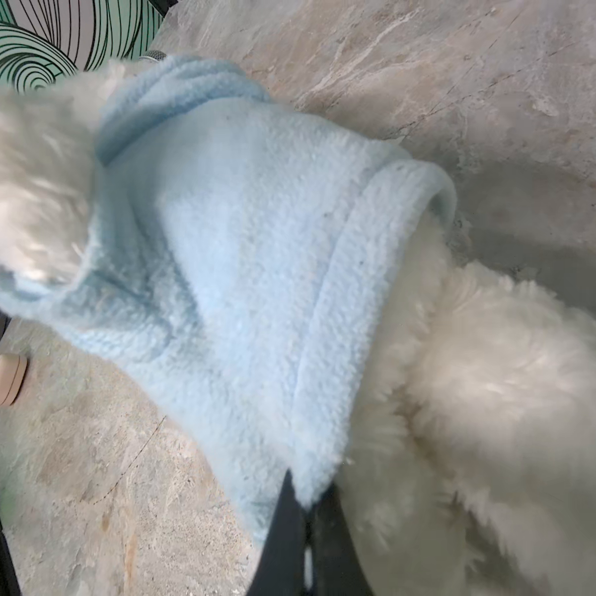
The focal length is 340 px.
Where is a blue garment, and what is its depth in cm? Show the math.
Position in the image: (259, 214)
Opposite edges: (147, 393), (337, 126)
Span in the image = √((337 − 147)² + (393 − 126)²) = 328 px
Actual span ≈ 9.1 cm
Depth = focal length × actual span / span in the image = 340 × 9.1 / 328 = 9.4 cm
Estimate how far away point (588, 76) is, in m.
0.164
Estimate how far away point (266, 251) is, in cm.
8.6
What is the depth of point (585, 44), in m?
0.170
